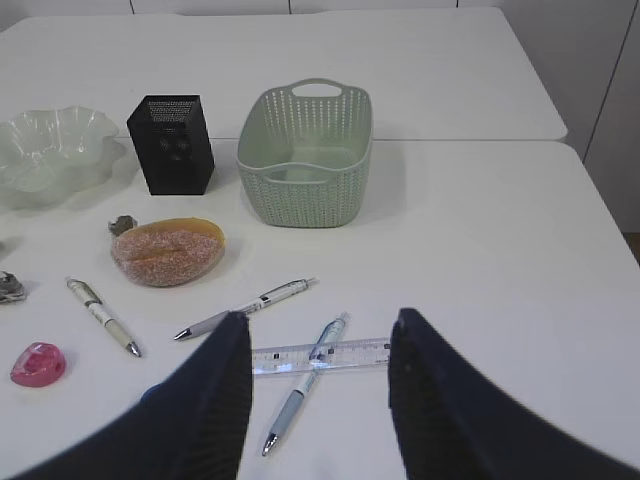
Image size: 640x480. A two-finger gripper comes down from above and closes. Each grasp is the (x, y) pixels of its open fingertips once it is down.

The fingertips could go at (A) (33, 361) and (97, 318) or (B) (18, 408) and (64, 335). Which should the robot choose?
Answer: B

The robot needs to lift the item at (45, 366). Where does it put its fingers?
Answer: [[4, 394], [73, 347]]

